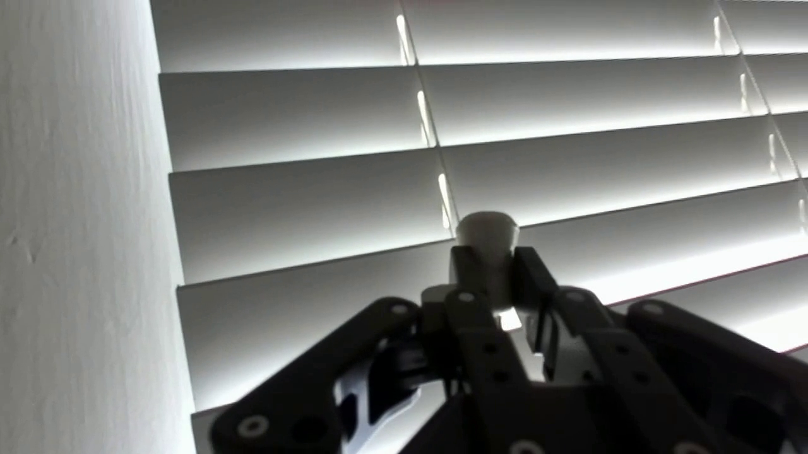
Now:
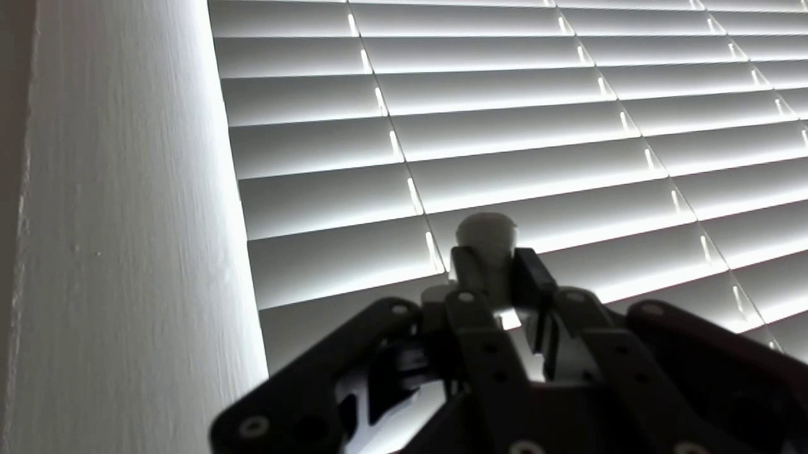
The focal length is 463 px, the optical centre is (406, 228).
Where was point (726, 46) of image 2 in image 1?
out of view
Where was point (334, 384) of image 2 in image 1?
on the gripper
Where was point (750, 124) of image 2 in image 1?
out of view
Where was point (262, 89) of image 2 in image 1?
out of view
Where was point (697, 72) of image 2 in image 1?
out of view
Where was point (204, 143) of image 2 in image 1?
out of view
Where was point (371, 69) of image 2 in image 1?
out of view
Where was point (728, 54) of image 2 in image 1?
out of view
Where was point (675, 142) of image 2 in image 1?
out of view
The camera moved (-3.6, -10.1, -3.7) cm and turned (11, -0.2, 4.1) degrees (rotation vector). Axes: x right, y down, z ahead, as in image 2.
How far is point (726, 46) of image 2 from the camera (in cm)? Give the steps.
In image 1: out of view, so can't triangulate
Depth ≈ 53.6 cm
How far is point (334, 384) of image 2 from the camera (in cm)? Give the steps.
In image 1: it moves with the camera, so can't triangulate
Depth ≈ 9.3 cm
